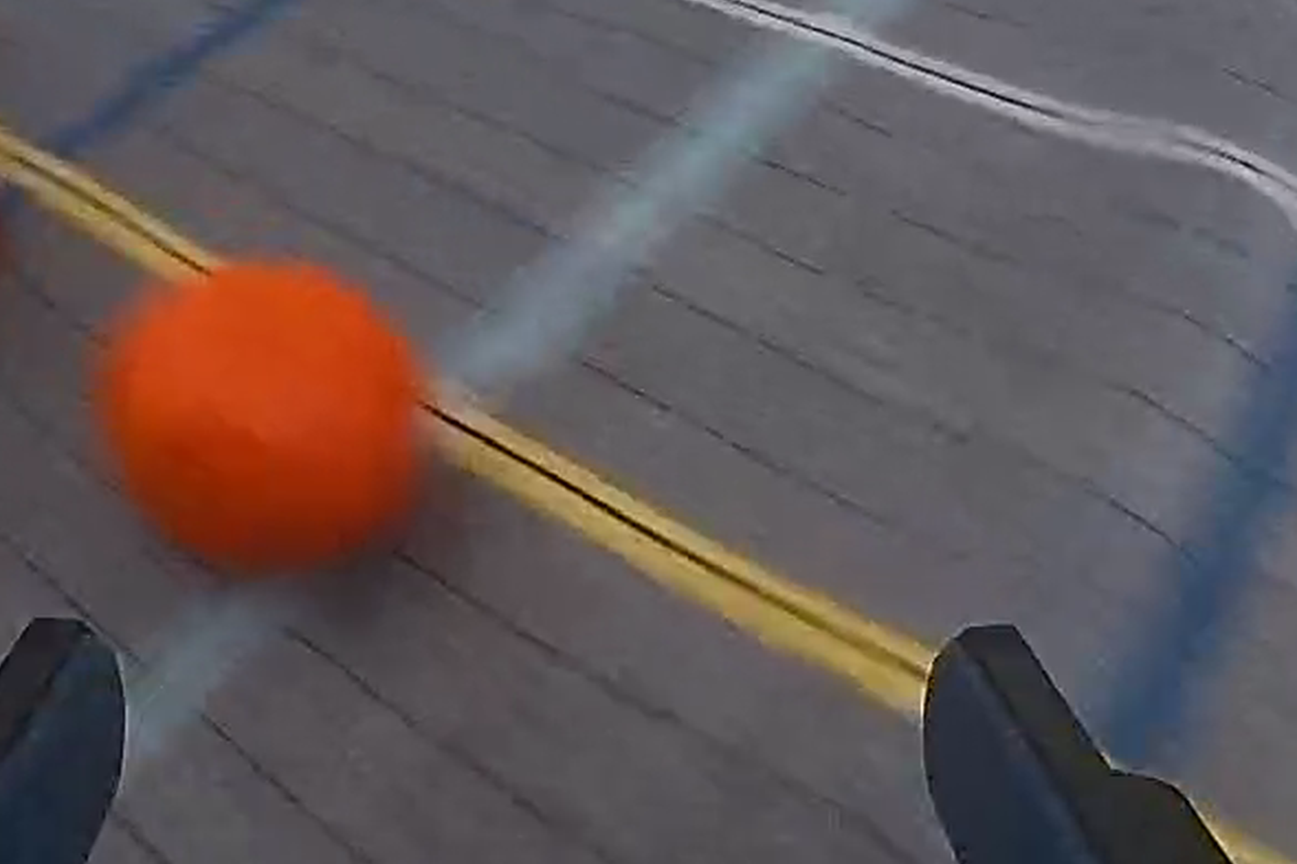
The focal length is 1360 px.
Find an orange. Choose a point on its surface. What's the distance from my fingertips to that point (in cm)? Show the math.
Where the fingertips would meet: pixel (529, 650), depth ≈ 12.9 cm
Orange: pixel (262, 412), depth ≈ 16.0 cm
Forward = object depth - fingertip depth = 16.0 - 12.9 = 3.1 cm
Right of the fingertips ≈ -3.2 cm
Down from the fingertips ≈ -2.0 cm
Straight-line distance = √(forward² + right² + down²) = √(3.1² + (-3.2)² + (-2.0)²) = 4.9 cm
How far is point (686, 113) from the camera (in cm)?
23.4
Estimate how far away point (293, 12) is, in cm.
27.6
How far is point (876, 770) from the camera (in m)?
0.15
